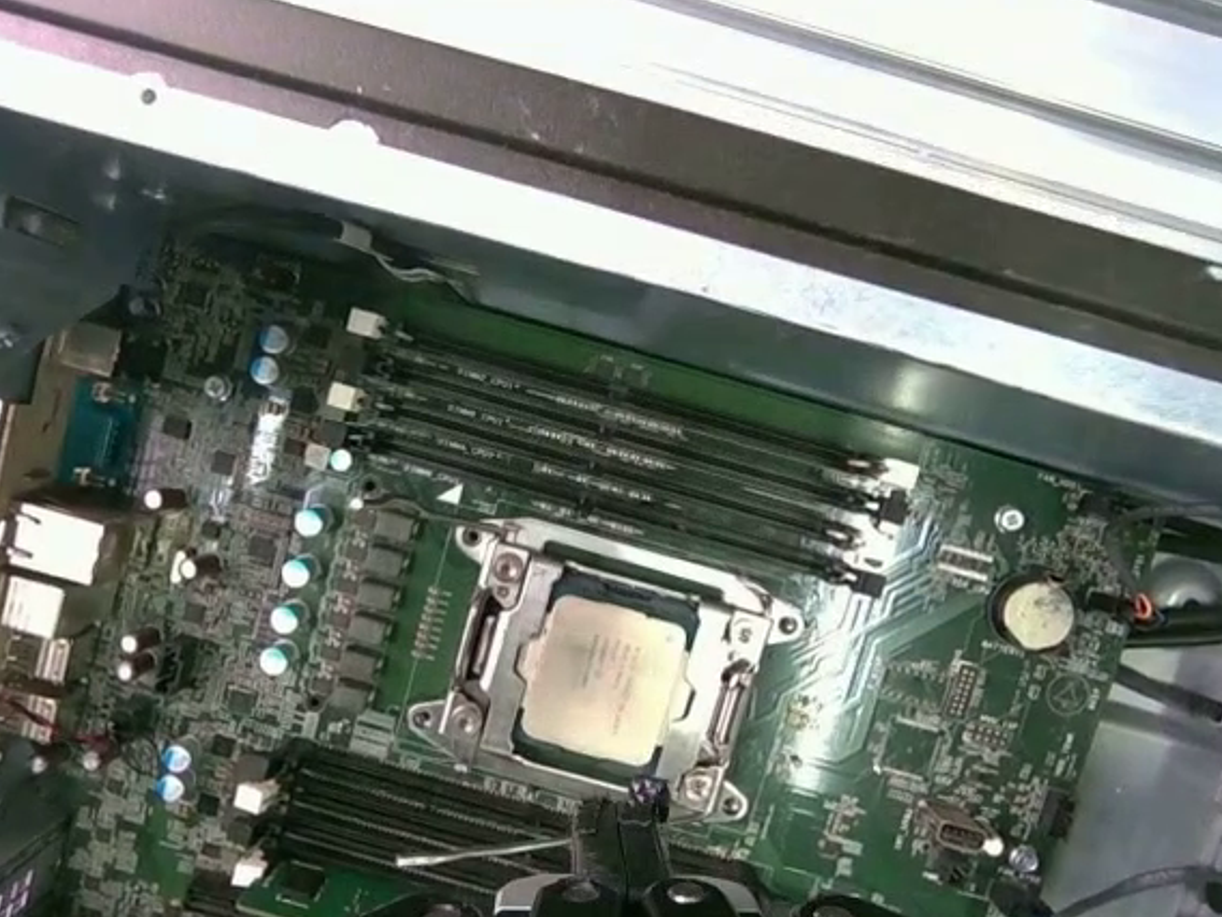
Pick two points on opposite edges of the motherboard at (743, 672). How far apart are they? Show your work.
Actual size ≈ 29.6 cm
Endpoints: (89, 618), (1103, 702)
Apparent size = √((1103 - 89)² + (702 - 618)²) = 1017 px
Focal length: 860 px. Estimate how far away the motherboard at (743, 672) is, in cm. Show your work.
Distance from the camera = focal length × actual size / apparent size = 860 × 29.6 / 1017 = 25.0 cm
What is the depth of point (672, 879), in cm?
11.4
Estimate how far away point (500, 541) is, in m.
0.243
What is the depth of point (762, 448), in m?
0.241
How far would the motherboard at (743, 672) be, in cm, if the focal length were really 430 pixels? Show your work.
Distance from the camera = focal length × actual size / apparent size = 430 × 29.6 / 1017 = 12.5 cm
